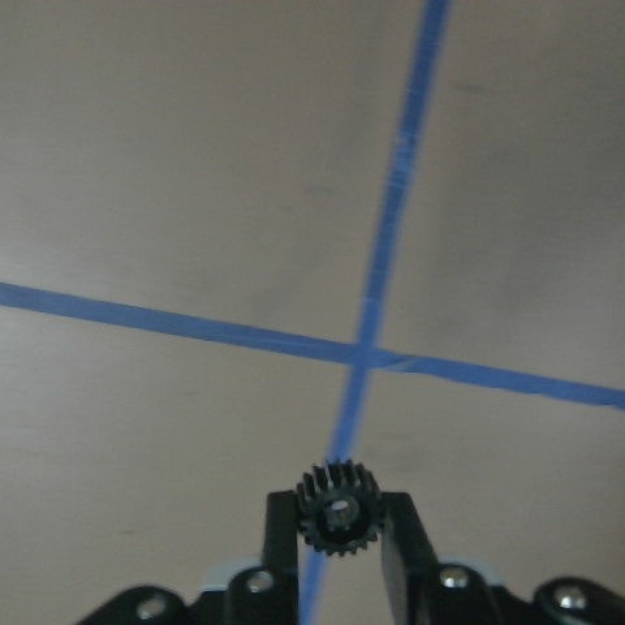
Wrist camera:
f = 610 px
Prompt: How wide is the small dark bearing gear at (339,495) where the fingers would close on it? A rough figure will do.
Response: 2 cm

